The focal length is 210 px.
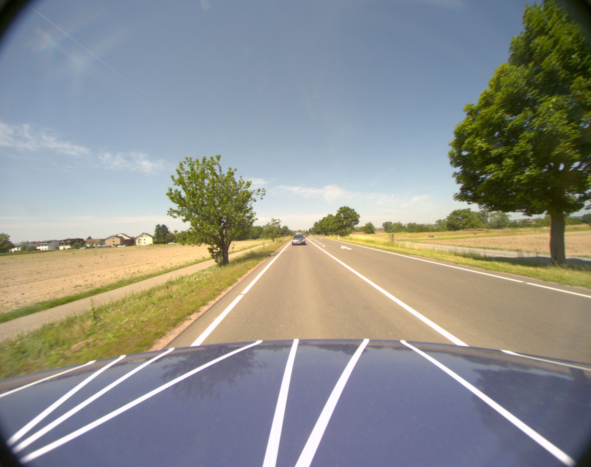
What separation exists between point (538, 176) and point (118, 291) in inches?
763

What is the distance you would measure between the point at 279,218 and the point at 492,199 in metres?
41.1

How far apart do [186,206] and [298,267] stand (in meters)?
8.19

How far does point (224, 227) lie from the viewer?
13.8 meters

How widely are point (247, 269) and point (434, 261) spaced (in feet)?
30.8

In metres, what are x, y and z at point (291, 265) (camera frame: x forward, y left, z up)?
(11.00, 0.27, -1.56)

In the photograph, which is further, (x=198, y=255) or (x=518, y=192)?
(x=198, y=255)

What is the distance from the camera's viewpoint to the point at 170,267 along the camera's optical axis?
2219 cm

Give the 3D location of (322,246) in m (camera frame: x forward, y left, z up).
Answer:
(24.23, -3.08, -1.29)

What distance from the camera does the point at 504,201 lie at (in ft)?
26.8

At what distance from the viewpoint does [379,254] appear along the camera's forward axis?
14.7 meters

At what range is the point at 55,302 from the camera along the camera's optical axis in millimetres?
10729

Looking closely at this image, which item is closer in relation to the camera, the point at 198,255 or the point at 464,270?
the point at 464,270

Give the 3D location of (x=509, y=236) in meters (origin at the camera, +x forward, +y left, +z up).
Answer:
(34.56, -35.46, -0.17)

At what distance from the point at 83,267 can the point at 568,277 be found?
1494 inches

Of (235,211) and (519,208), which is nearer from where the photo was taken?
(519,208)

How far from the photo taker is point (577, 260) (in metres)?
12.3

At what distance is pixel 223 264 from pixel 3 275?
2493 cm

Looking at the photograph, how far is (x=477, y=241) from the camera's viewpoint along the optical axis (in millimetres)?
28770

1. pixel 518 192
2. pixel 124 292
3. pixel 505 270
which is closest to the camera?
pixel 518 192

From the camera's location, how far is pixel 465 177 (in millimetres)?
9221

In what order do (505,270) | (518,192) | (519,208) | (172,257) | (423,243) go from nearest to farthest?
1. (518,192)
2. (505,270)
3. (519,208)
4. (423,243)
5. (172,257)

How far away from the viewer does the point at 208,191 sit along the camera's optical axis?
13342 millimetres
